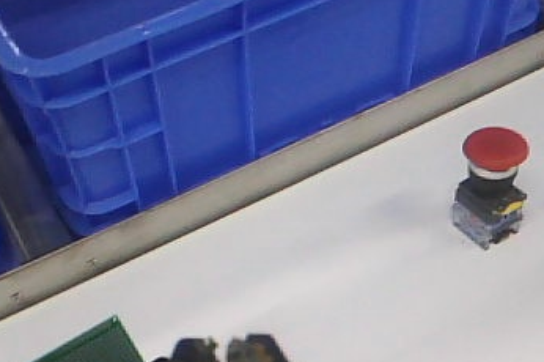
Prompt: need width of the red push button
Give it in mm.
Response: 39 millimeters.

